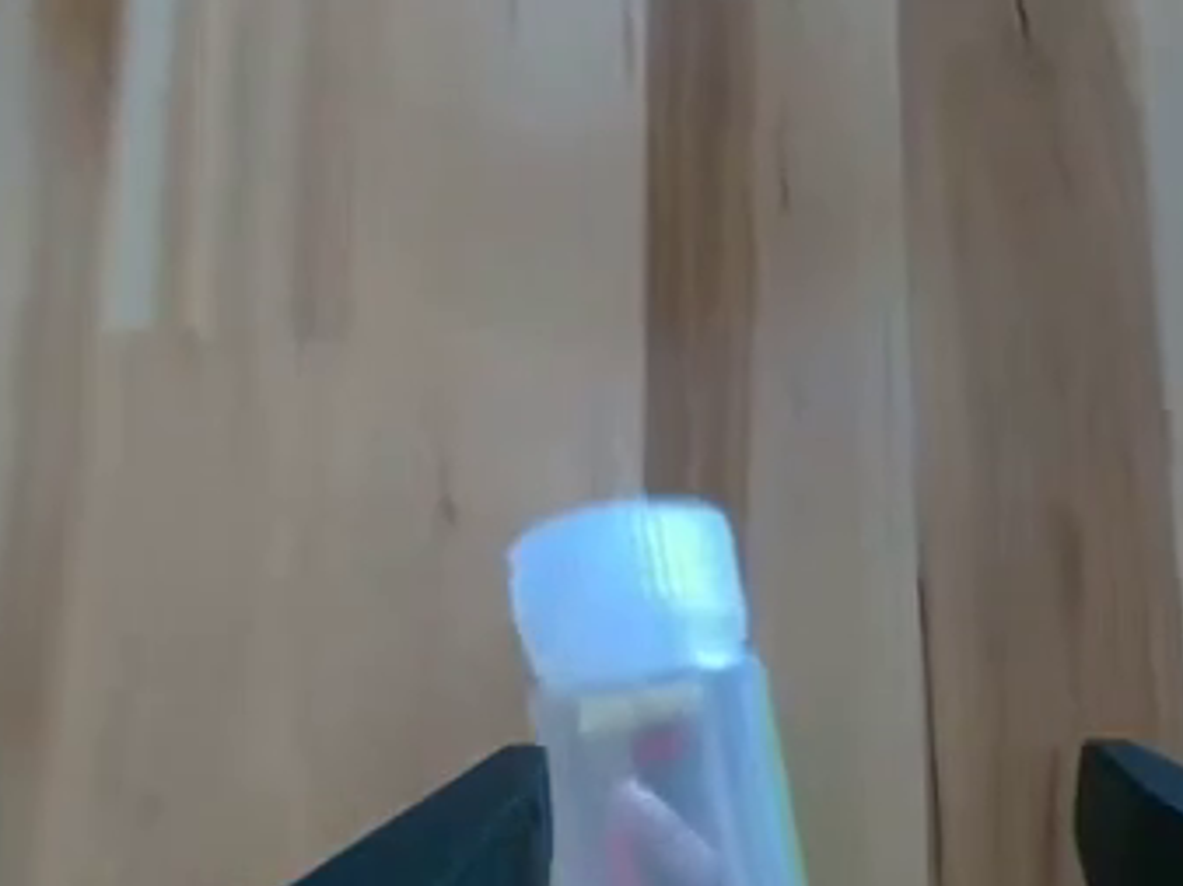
1. is the white cap thinner than 6.4 centimetres across
Yes or no?
Yes
